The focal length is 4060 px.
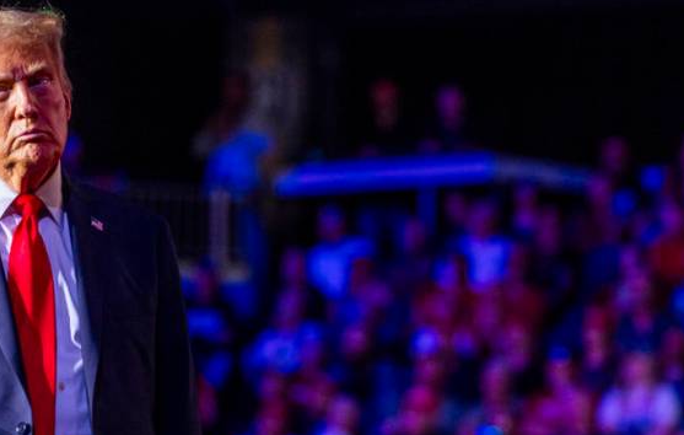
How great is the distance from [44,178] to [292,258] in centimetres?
1739

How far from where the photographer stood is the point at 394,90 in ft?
92.1

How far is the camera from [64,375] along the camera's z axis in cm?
649

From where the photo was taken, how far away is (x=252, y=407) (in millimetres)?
22162

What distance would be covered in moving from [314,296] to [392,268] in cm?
48

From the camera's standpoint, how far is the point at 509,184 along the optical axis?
2630 cm

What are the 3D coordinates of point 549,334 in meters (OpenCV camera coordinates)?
(1.09, 0.62, 21.42)

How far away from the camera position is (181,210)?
28.6 m

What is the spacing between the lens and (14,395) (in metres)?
6.35

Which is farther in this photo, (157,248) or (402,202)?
(402,202)

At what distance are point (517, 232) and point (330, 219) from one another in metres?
2.00

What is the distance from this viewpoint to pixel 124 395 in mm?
6540

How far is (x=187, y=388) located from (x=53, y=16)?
67 cm

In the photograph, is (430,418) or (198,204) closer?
(430,418)

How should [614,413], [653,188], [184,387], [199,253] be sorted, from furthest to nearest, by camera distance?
[199,253], [653,188], [614,413], [184,387]

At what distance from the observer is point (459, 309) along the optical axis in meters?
21.6

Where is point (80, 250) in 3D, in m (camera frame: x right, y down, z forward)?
(-0.43, 0.05, 6.72)

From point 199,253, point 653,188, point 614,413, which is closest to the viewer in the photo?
point 614,413

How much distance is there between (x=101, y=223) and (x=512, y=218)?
19243 millimetres

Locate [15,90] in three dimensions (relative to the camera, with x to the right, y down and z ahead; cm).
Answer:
(-53, -21, 655)

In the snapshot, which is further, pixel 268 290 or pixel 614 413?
pixel 268 290

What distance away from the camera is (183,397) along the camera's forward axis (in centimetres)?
688

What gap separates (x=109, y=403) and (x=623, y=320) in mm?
13917
